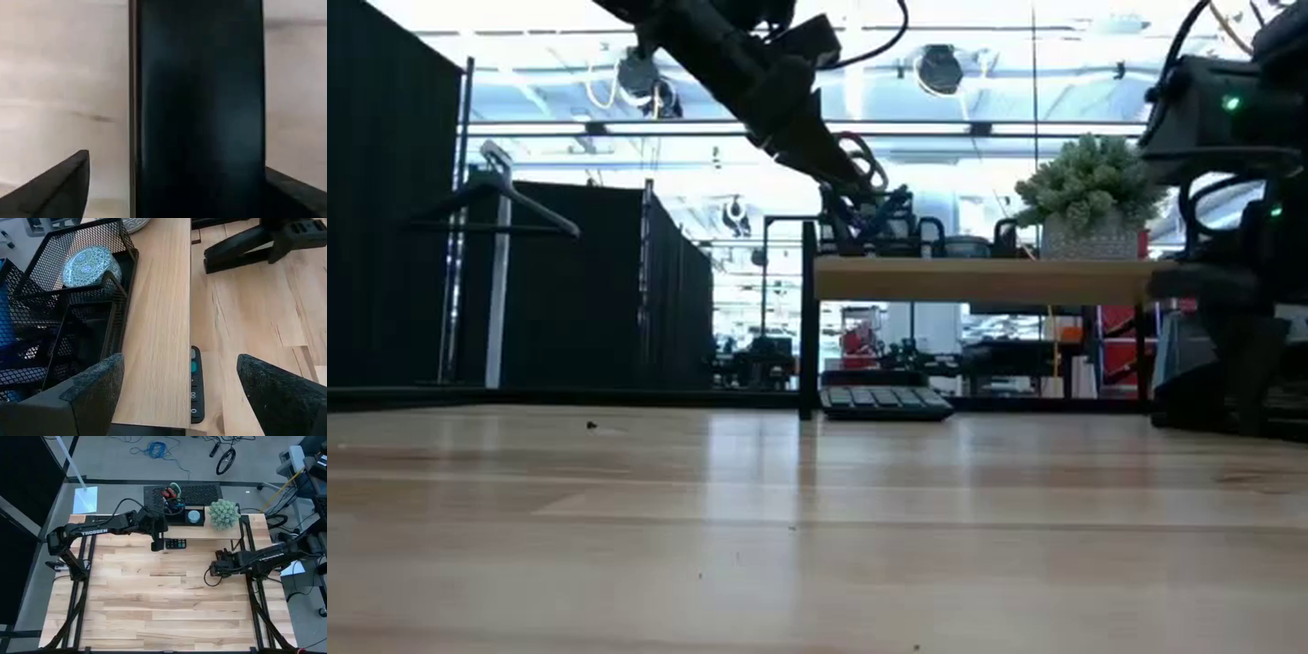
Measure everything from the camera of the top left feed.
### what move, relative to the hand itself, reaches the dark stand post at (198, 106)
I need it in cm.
0.8 cm right / 3.4 cm up / 3.2 cm back

